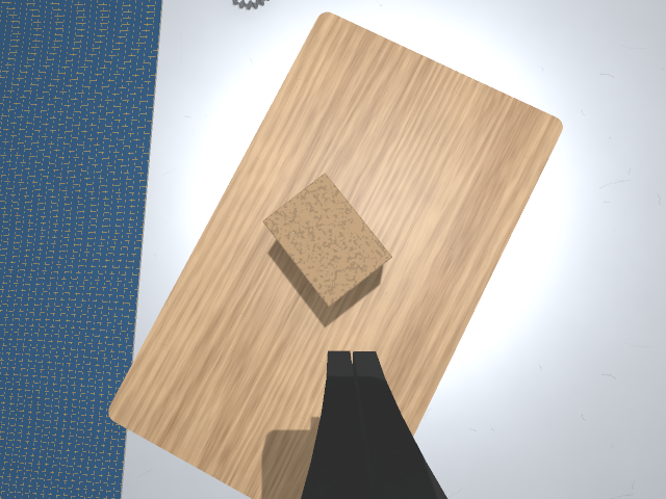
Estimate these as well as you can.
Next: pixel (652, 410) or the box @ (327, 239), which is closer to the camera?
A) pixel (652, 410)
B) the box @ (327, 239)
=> B
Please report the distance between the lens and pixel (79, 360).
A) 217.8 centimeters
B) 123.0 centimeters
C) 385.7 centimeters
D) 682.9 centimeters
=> B
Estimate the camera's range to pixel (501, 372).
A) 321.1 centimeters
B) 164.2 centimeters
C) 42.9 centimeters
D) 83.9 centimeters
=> C
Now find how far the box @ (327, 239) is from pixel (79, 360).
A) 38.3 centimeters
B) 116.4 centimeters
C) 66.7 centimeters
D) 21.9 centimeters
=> B
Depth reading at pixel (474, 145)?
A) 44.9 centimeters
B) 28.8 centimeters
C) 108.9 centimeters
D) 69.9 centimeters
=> A
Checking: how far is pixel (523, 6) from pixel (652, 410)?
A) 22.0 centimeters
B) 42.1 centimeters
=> B
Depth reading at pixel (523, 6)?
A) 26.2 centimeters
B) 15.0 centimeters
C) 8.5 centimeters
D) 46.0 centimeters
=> D
